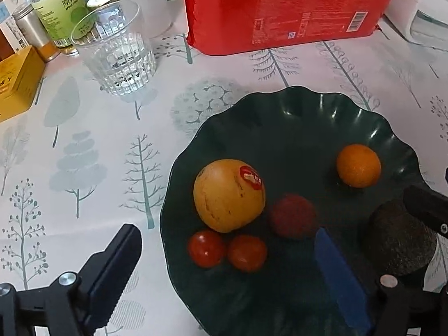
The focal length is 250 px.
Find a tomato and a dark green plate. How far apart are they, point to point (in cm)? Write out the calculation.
Tomato: at (207, 248), depth ≈ 17.2 cm
Dark green plate: at (278, 315), depth ≈ 16.5 cm
Offset across the image ≈ 7.7 cm
Depth offset = 17.2 − 16.5 = 0.7 cm
Distance = √(offset across the image² + depth offset²) = √(7.7² + 0.7²) = 7.7 cm
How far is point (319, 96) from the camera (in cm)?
22.7
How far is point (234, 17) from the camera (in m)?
0.23
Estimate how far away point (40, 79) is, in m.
0.30
